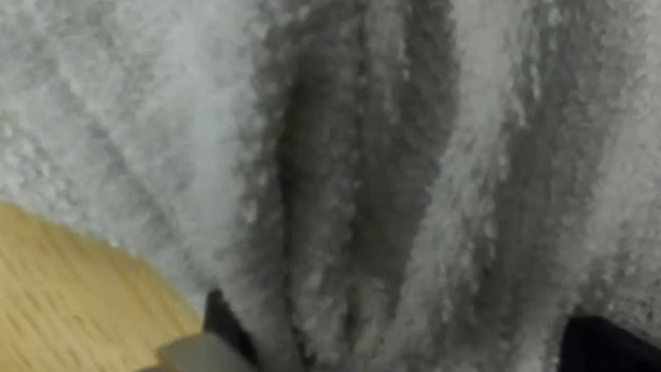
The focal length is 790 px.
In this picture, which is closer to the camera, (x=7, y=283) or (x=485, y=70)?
(x=485, y=70)

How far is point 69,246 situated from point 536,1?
0.359ft

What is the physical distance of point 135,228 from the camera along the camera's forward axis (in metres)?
0.15

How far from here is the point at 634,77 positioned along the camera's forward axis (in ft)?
0.47

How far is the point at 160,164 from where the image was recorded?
14.2 centimetres

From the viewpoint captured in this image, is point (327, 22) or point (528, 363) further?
point (528, 363)

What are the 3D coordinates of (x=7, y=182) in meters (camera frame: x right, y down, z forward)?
(-0.062, -0.001, 0.148)

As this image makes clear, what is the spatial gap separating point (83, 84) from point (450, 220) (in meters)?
0.07

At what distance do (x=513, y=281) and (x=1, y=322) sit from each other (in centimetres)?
11.7

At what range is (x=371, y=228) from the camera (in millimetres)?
150

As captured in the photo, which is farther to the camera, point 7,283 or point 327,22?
point 7,283

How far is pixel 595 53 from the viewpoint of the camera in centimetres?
14.3

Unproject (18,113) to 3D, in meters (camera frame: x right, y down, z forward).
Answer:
(-0.058, -0.013, 0.143)

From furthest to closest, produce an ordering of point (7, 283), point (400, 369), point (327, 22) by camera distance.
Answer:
1. point (7, 283)
2. point (400, 369)
3. point (327, 22)

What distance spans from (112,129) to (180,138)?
1.4cm

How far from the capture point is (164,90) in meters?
0.14

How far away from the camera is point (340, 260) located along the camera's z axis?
5.73 inches

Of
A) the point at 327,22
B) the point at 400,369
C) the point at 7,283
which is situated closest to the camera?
the point at 327,22

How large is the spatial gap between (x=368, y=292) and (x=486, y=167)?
0.03 m

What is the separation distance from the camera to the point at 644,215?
147 mm

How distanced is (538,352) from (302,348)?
0.05m

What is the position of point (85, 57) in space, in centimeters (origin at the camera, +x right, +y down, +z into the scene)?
(-4.4, -2.3, 13.9)

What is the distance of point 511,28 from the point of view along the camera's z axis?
5.40 inches
